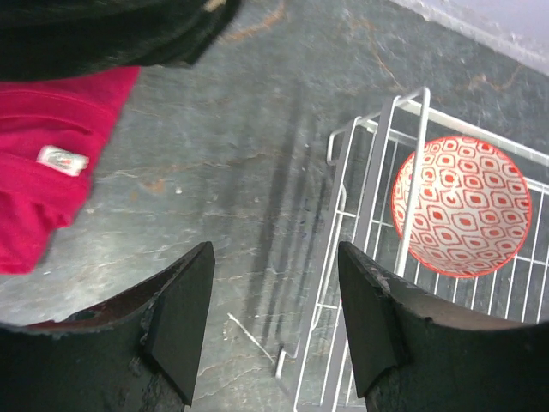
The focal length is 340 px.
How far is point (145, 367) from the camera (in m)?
0.071
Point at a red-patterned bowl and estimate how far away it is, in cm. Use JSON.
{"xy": [473, 210], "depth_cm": 33.2}
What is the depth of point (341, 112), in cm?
35.5
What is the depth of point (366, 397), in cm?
10.1
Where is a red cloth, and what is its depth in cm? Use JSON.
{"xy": [69, 115], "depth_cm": 25.7}
